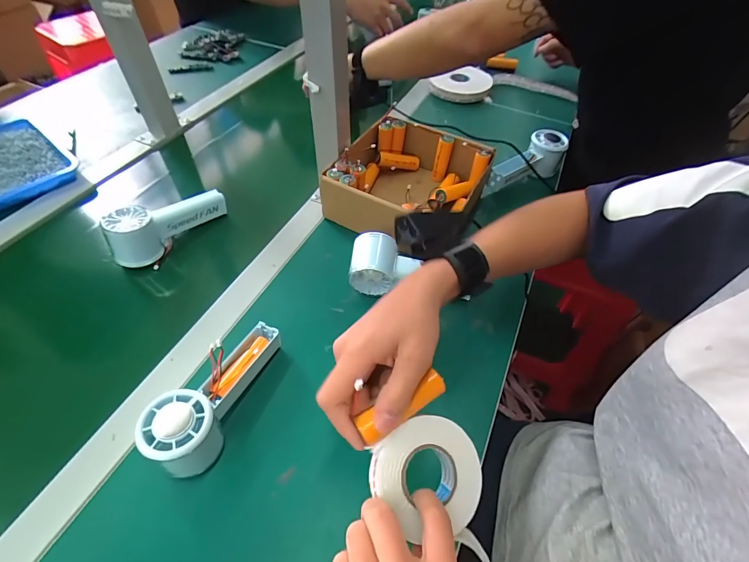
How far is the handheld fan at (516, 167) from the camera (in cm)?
59.9
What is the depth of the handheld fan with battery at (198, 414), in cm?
35.3
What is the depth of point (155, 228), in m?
0.463
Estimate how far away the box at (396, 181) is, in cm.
54.5
